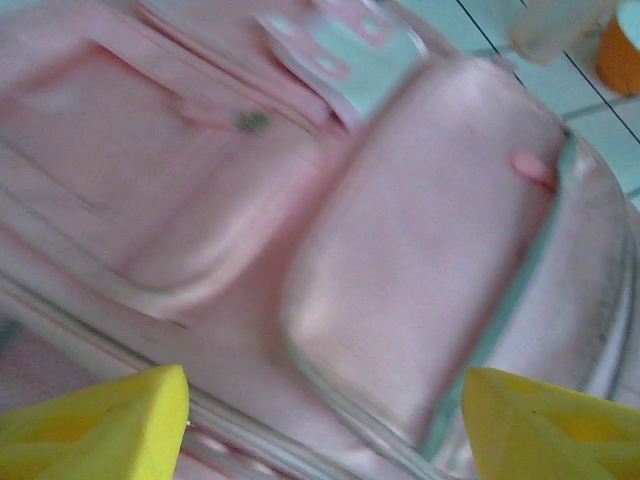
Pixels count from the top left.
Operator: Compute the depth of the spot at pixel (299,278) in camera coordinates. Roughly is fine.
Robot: approx. 15 cm
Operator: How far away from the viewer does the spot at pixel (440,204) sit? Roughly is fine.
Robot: approx. 19 cm
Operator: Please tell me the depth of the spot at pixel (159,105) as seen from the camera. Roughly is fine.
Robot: approx. 19 cm
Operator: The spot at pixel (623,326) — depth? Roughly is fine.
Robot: approx. 20 cm
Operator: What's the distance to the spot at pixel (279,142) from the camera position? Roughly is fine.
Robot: approx. 18 cm
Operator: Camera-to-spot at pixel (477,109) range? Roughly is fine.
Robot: approx. 23 cm
